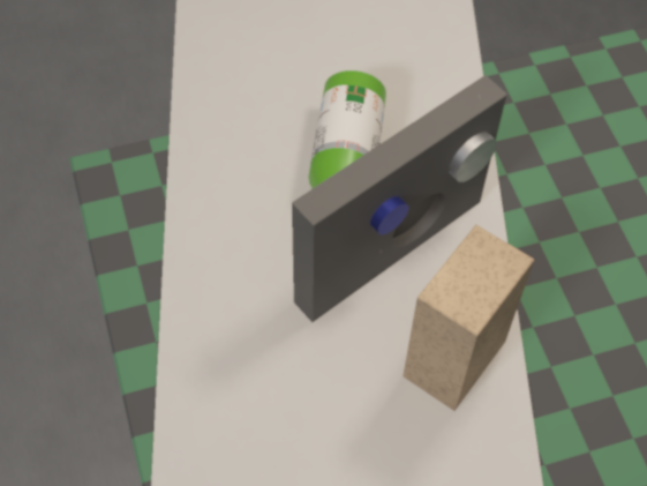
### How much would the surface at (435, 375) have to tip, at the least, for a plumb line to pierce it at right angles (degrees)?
90 degrees

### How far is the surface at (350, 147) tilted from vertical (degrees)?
80 degrees

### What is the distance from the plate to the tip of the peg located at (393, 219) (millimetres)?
8 mm

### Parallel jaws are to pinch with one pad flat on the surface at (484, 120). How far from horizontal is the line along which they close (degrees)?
0 degrees

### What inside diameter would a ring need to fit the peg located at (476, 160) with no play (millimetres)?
38 mm

